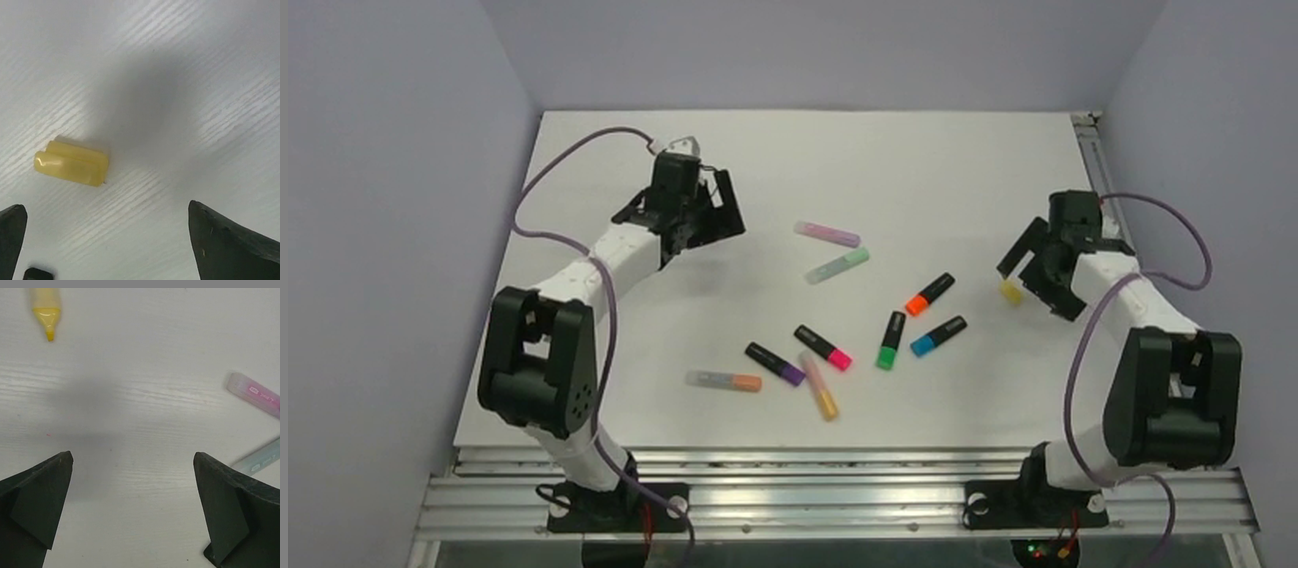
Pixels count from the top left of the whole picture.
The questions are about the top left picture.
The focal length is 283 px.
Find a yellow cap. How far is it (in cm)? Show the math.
Pixel: (72, 162)
Endpoints: (36, 154), (106, 171)
Size in pixels = √((106 - 36)² + (171 - 154)²) = 72 px
Real size ≈ 4.5 cm
Depth = focal length · real size / size in pixels = 283 · 4.5 / 72 = 17.7 cm
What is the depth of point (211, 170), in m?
0.186
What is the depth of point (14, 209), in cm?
13.5
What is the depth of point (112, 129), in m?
0.183
